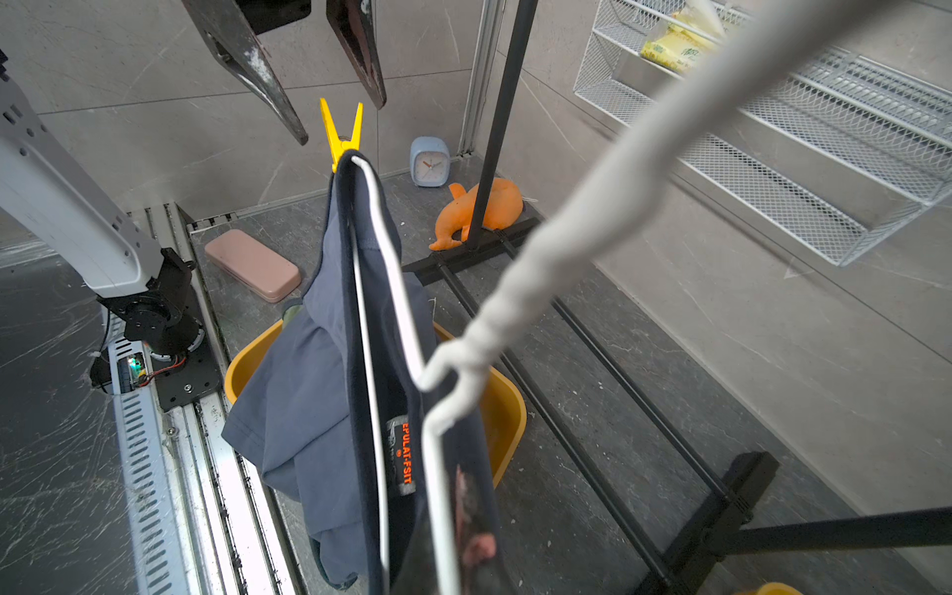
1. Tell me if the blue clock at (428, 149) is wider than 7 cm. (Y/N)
Y.
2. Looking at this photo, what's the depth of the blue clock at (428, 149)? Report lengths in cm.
74.9 cm.
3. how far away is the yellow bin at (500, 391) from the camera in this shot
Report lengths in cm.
47.8 cm.
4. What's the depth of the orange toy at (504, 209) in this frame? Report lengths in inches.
27.6 in.
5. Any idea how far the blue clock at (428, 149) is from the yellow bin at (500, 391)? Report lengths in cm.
52.9 cm.
